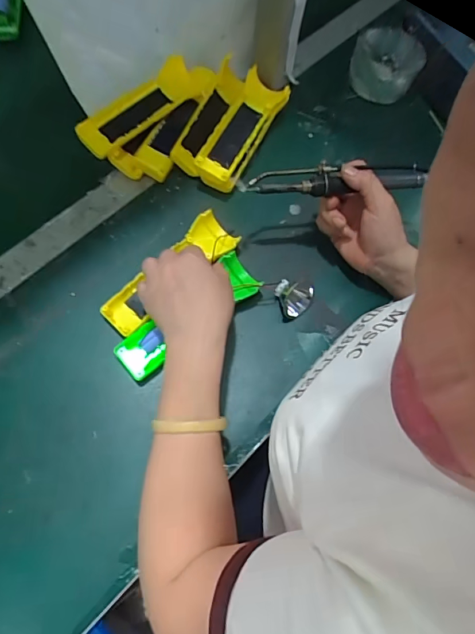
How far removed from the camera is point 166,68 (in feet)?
1.54

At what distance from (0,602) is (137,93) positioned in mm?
528

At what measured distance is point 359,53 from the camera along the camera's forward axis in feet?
1.73

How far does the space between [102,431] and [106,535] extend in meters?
0.09

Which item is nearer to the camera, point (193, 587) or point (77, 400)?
point (193, 587)

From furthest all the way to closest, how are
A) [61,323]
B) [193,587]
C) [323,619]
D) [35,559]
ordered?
[61,323], [35,559], [193,587], [323,619]

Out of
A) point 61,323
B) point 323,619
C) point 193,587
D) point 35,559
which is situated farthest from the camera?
point 61,323

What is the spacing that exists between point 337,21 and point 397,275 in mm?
436

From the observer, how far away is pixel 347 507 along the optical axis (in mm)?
188

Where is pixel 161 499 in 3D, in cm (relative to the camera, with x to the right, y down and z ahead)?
(-5.7, 13.7, 31.3)

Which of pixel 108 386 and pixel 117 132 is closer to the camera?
pixel 108 386

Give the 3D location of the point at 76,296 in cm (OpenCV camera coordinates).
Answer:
(-17.5, -2.2, 45.4)

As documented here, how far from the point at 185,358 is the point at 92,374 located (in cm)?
15.1

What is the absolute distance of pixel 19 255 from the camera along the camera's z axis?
1.522ft

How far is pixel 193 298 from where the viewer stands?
0.35 m

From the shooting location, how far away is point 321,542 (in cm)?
18.4

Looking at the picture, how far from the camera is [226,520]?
1.017 feet

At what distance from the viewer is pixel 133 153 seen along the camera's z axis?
510 mm

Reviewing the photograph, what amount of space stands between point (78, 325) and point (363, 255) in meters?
0.31

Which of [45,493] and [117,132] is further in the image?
[117,132]

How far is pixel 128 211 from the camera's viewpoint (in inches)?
19.35

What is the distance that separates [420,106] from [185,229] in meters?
0.36

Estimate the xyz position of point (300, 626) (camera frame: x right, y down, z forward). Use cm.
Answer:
(2.7, 13.2, 17.8)
